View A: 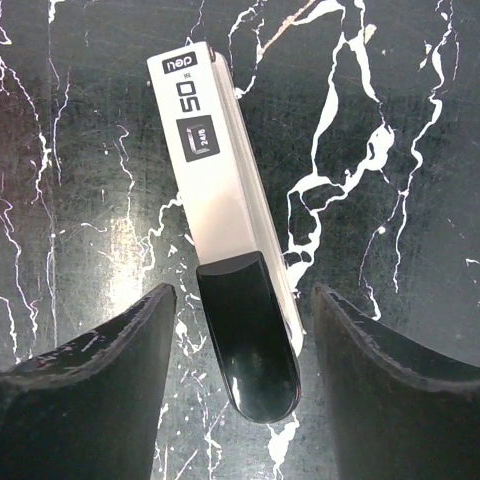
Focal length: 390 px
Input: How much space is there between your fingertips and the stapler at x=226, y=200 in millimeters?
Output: 36
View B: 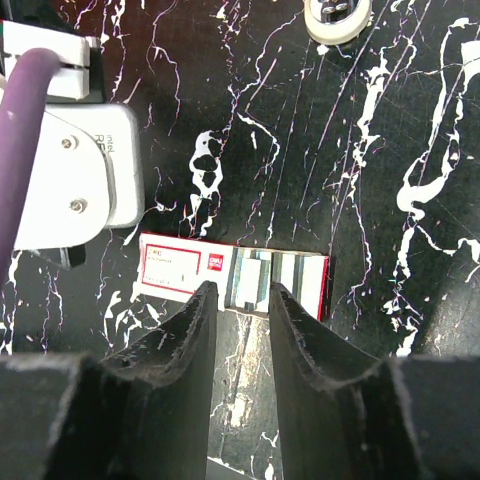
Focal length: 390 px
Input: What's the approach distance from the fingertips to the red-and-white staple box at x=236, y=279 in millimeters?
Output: 52
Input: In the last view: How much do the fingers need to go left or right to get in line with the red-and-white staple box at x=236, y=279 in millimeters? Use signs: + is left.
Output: 5
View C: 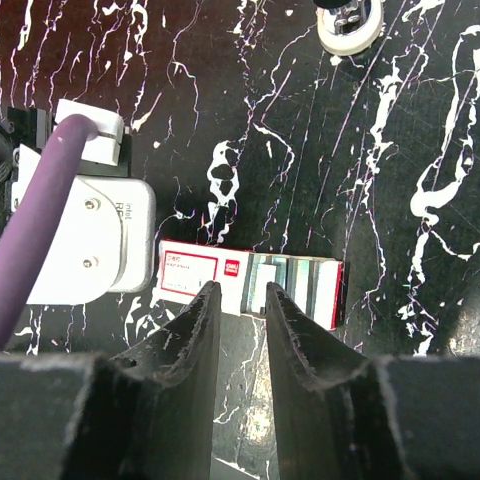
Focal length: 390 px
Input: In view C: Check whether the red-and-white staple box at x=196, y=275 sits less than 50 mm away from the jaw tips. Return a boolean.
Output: false
